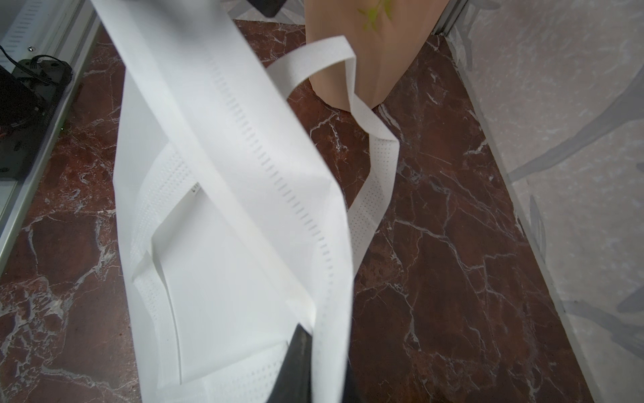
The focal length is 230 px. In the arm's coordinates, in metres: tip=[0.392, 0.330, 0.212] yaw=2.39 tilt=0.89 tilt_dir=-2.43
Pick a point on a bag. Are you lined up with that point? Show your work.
Bag: pixel (204, 118)
Going straight down, the gripper lands at: (295, 318)
Error right in the picture ~ -0.045 m
Error up in the picture ~ 0.064 m
Picture right, in the arm's axes = (cos(yaw), sin(yaw)) = (cos(2.39), sin(2.39)) = (-0.731, 0.683)
Picture up, in the arm's axes = (-sin(yaw), cos(yaw)) = (-0.683, -0.731)
Move = error right * picture right + error up * picture up = -0.045 * (-0.731, 0.683) + 0.064 * (-0.683, -0.731) = (-0.011, -0.078) m
New position = tip + move = (0.392, 0.330) + (-0.011, -0.078) = (0.381, 0.252) m
Length of the move = sqrt((-0.011)**2 + (-0.078)**2) = 0.079 m
Lined up (within 0.02 m)? 0.079 >= 0.02, so no
